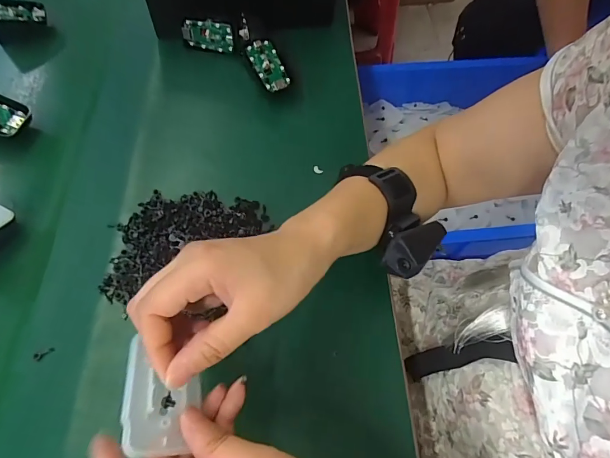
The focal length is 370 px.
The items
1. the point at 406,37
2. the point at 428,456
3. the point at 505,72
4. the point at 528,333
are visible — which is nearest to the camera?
the point at 528,333

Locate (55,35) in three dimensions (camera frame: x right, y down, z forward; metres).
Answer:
(-0.314, -0.244, 0.472)

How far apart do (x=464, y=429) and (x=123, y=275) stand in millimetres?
321

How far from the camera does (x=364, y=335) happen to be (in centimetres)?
31.8

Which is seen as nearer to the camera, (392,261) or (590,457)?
(590,457)

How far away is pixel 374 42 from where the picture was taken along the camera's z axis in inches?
60.48

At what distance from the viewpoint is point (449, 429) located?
34.2cm

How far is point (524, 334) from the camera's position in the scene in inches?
9.56

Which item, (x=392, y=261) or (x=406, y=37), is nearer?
(x=392, y=261)

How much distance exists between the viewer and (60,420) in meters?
0.269

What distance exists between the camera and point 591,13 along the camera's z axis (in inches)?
28.44

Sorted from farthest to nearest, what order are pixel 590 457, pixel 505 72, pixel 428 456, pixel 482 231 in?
pixel 505 72 > pixel 482 231 > pixel 428 456 > pixel 590 457

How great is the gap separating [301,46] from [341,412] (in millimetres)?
407

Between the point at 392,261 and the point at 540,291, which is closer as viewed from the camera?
the point at 540,291

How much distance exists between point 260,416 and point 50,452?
146 millimetres

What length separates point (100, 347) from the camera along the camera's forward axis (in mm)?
295

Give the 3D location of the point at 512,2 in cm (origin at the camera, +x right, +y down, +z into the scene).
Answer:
(44.1, -48.1, 79.5)

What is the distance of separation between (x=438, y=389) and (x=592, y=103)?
0.273m

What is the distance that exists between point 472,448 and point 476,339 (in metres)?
0.090

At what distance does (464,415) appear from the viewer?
324 millimetres

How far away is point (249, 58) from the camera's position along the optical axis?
0.419m

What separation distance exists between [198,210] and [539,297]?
276 millimetres

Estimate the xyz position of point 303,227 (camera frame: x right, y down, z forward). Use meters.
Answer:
(-0.001, -0.001, 0.253)
